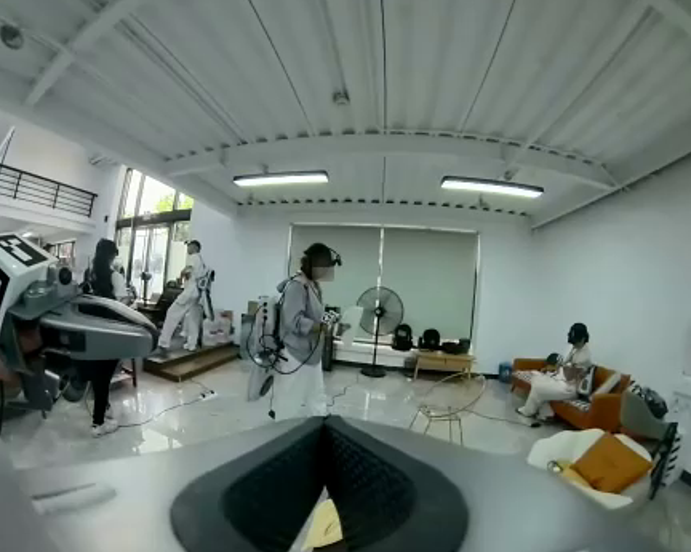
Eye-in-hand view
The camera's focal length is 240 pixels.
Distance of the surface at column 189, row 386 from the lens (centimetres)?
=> 249.9 centimetres.
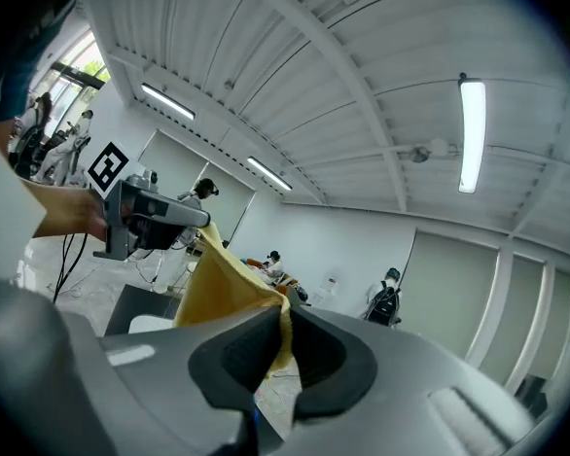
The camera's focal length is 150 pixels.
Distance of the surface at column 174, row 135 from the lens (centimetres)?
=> 312.6 centimetres.
